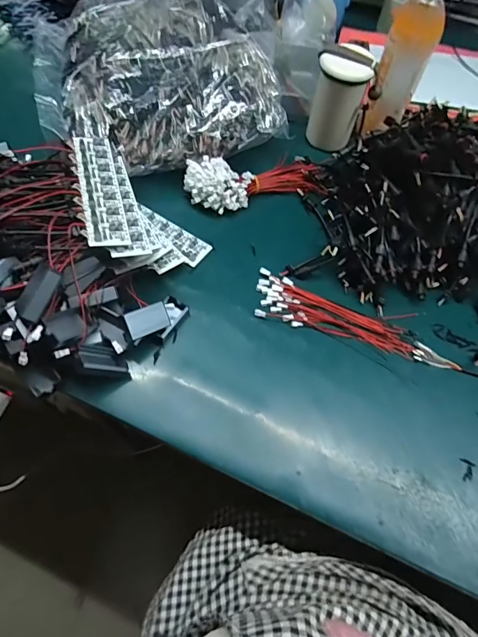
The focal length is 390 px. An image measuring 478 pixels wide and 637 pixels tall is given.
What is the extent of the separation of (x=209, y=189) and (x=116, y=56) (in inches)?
8.38

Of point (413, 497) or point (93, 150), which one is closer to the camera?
point (413, 497)

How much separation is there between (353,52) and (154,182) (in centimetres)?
31.2

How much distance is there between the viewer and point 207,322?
0.461m

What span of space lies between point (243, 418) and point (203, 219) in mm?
274

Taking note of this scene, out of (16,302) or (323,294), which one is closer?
(16,302)

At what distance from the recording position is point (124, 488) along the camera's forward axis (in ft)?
2.433

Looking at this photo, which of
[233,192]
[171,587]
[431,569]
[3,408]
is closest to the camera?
[431,569]

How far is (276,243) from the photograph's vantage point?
52.7cm

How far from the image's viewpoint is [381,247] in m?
0.461

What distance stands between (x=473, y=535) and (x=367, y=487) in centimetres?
10.6

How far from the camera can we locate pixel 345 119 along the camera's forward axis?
56.8 cm

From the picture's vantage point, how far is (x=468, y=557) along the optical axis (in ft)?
1.209

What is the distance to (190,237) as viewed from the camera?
20.16 inches

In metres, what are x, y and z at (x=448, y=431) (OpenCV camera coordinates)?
(0.222, 0.119, 0.419)

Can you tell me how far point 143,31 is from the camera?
54.9cm

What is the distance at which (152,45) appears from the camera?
53.8 centimetres

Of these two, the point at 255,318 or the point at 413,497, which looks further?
the point at 255,318

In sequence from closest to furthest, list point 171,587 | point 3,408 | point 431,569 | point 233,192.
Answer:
1. point 431,569
2. point 171,587
3. point 3,408
4. point 233,192

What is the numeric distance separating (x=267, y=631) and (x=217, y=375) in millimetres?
243

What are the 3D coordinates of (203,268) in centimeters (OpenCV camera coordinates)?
(-4.5, -6.3, 49.7)

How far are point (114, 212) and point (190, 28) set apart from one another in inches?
12.92

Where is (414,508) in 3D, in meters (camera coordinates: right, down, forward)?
(0.171, 0.186, 0.385)
